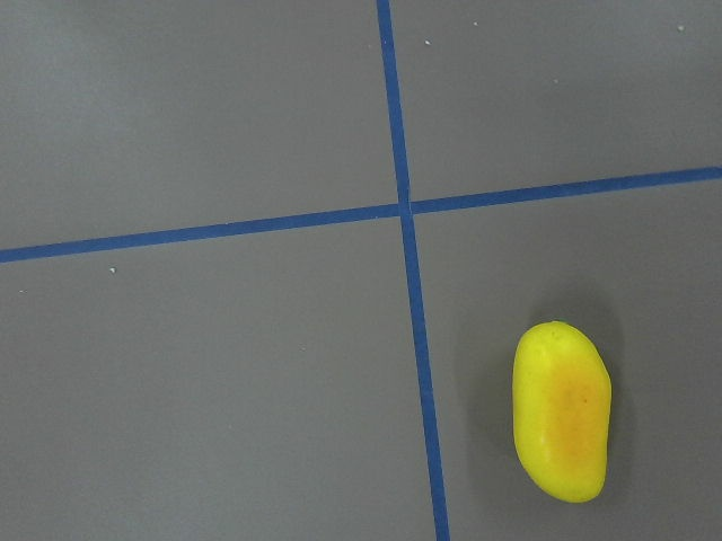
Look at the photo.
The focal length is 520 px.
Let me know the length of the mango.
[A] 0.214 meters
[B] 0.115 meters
[B] 0.115 meters
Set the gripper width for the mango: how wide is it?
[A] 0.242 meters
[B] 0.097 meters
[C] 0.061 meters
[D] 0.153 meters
[C] 0.061 meters
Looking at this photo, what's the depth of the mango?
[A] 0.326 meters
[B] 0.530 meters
[A] 0.326 meters
